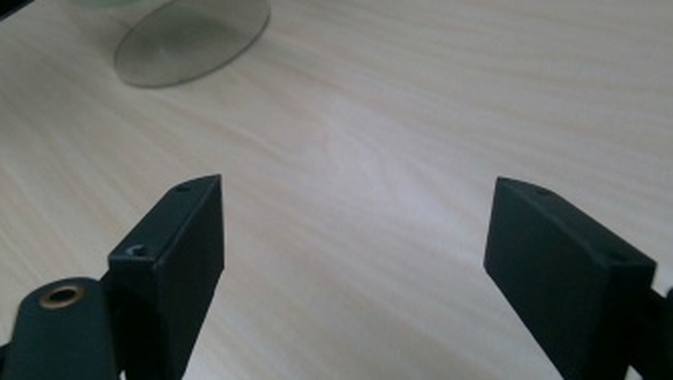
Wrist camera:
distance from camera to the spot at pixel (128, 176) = 274 millimetres
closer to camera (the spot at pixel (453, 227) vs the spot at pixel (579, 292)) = The spot at pixel (579, 292)
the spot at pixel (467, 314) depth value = 184 millimetres
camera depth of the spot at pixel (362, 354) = 182 millimetres
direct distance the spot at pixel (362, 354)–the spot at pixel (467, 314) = 46 millimetres
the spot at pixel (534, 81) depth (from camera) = 254 millimetres
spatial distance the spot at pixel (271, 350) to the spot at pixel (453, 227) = 99 millimetres
